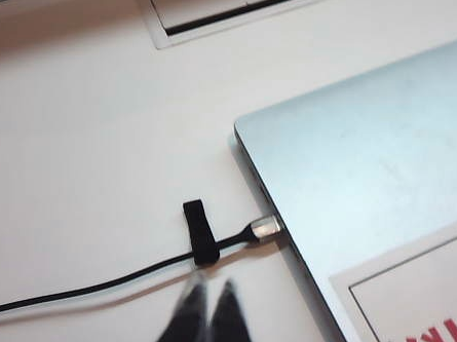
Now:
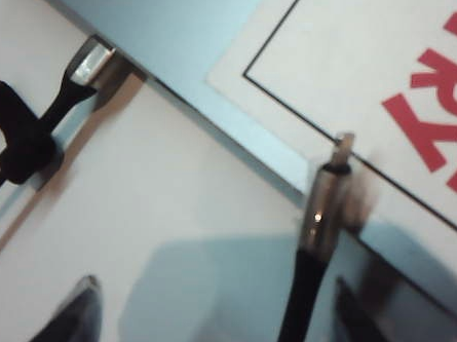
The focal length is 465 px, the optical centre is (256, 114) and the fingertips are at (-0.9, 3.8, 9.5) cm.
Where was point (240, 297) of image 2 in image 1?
out of view
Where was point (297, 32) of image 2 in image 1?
[382, 283]
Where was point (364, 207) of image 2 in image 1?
out of view
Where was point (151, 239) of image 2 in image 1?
[251, 336]
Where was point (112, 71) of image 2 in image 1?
[272, 237]
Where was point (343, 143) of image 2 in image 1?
out of view
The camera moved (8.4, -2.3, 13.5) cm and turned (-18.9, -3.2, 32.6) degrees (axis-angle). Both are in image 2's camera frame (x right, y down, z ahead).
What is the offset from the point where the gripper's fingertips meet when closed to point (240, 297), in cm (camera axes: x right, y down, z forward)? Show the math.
Match in image 1: out of view, so can't triangulate
Depth by eye: about 12.5 cm
Right of the camera = (x - centre x) * depth / focal length = (240 - 256) * 12.5 / 465 = -0.4 cm
Down from the camera = (y - centre y) * depth / focal length = (297 - 114) * 12.5 / 465 = 4.9 cm
From the fingertips = (right, down, depth) - fingertips = (-0.4, 4.9, 12.5) - (-0.9, 3.8, 9.5) = (0.5, 1.1, 3.0) cm
Would closing now pinch that exact spot? no
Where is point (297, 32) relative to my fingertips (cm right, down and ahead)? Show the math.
Match in image 1: (382, 283)
Lens distortion: small
With the camera's turn undone = (382, 283) rotated by (18.9, 3.2, -32.6) degrees = (433, 34)
Parallax in x = 433 - 297 = 136 px
Pixels from centre = 433 - 256 = 177 px
Depth = (focal length * move right - pixels from centre * move ahead) / parallax = (465 * 8.4 - 177 * 13.5) / 136 = (3906 - 2389.5) / 136 = 1516.5 / 136 = 11.2 cm
Right of the camera = (x - centre x) * depth / focal length = (297 - 256) * 11.2 / 465 = 1.0 cm
Down from the camera = (y - centre y) * depth / focal length = (32 - 114) * 11.2 / 465 = -2.0 cm
From the fingertips = (right, down, depth) - fingertips = (1.0, -2.0, 11.2) - (-0.9, 3.8, 9.5) = (1.9, -5.8, 1.7) cm
Would closing now pinch that exact spot? no
